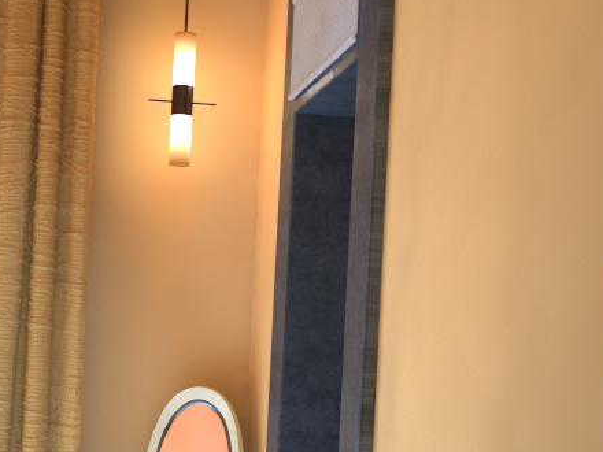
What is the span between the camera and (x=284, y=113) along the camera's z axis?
4583 mm

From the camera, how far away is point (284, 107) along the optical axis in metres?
4.59

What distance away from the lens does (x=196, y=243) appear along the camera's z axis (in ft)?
16.7

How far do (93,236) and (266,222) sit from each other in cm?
72

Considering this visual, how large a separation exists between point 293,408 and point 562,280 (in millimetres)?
2234

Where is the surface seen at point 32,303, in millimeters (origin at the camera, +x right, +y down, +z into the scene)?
(-1063, 303, 4727)

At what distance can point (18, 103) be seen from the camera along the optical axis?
15.6 ft

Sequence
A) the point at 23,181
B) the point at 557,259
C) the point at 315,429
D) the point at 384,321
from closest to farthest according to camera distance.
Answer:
1. the point at 557,259
2. the point at 384,321
3. the point at 315,429
4. the point at 23,181

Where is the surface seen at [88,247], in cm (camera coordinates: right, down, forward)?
(-85, 8, 483)

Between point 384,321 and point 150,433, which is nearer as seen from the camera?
point 384,321

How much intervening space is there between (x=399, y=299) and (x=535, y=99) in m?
0.88

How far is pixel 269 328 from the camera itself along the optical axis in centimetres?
478

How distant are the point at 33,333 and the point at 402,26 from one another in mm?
2143

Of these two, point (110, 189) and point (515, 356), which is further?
point (110, 189)

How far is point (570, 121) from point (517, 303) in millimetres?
374

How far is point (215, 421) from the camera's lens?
4.82 meters

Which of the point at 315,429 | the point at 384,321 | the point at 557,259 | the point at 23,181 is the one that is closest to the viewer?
the point at 557,259

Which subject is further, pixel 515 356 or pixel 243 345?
pixel 243 345

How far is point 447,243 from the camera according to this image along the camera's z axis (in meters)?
2.80

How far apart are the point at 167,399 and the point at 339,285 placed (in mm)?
1064

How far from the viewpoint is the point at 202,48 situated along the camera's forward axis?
5.18 metres

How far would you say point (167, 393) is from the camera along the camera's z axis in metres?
5.02

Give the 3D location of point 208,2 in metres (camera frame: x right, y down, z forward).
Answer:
(-0.39, -0.94, 5.20)
